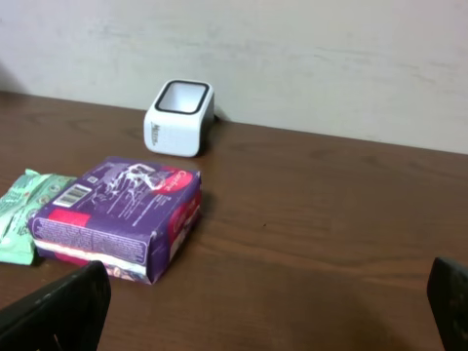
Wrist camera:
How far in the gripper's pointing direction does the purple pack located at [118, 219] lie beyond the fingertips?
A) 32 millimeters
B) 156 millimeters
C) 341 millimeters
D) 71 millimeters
B) 156 millimeters
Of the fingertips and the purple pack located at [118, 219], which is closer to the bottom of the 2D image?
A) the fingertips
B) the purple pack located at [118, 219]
A) the fingertips
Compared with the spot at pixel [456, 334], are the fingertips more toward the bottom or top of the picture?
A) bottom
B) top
B) top
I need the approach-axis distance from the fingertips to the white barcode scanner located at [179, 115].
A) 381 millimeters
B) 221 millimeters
A) 381 millimeters
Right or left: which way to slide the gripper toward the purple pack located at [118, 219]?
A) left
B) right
A) left
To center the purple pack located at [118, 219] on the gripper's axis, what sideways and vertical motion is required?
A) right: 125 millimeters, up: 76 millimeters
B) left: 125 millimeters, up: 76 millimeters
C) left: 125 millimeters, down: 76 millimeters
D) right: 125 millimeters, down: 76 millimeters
C) left: 125 millimeters, down: 76 millimeters
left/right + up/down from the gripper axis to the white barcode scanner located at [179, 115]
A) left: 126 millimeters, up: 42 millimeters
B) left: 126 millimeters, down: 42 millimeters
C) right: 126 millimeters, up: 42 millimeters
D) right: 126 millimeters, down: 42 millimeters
B) left: 126 millimeters, down: 42 millimeters
